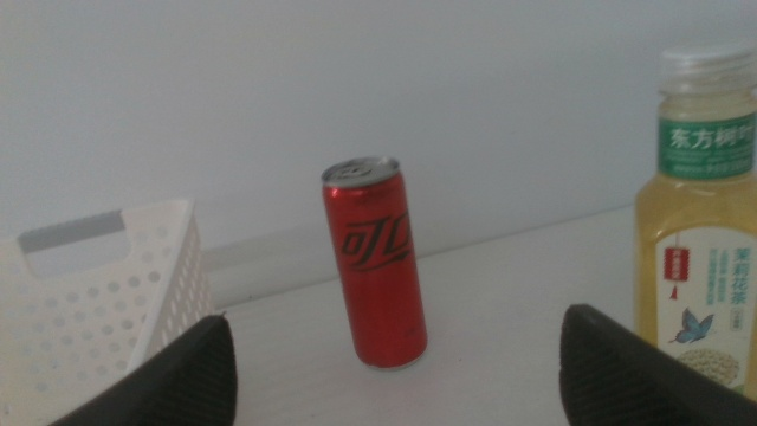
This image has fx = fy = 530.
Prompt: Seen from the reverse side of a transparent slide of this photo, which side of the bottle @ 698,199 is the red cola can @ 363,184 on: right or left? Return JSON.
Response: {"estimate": "right"}

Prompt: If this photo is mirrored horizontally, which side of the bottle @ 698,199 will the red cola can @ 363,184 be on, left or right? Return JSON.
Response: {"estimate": "right"}

